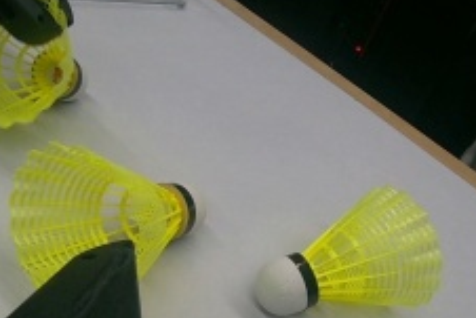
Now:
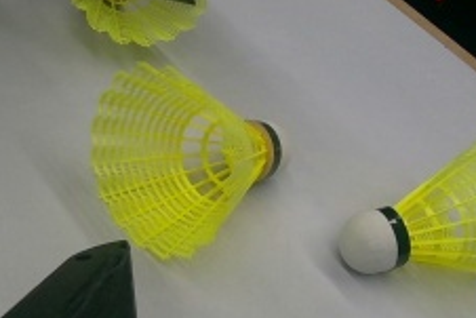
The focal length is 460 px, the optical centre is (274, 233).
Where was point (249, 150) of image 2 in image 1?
[162, 212]
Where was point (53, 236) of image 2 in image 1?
out of view
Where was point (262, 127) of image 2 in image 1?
[175, 188]
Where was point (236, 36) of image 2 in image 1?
[156, 102]
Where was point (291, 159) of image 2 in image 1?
[207, 214]
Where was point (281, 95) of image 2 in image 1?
[199, 155]
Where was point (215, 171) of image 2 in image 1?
[134, 232]
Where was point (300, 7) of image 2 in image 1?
[217, 71]
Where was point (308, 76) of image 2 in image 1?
[226, 135]
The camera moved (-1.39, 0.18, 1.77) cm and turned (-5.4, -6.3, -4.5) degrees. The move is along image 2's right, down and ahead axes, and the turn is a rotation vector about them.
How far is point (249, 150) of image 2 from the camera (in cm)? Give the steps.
Same point in image 1: (162, 212)
Lens distortion: small
Without the rotation = (162, 212) rotated by (5.4, 6.3, 4.5) degrees = (217, 162)
Shift in x = 217 - 249 = -32 px
Pixels from centre = 217 - 274 = -57 px
Depth = (focal length * move right - pixels from centre * move ahead) / shift = (460 * (-1.39) - (-57) * 1.77) / (-32) = (-639.4 - (-100.89)) / (-32) = -538.51 / (-32) = 16.8 cm
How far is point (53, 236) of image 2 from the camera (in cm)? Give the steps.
Same point in image 1: out of view, so can't triangulate
Depth by eye ~ 15.6 cm
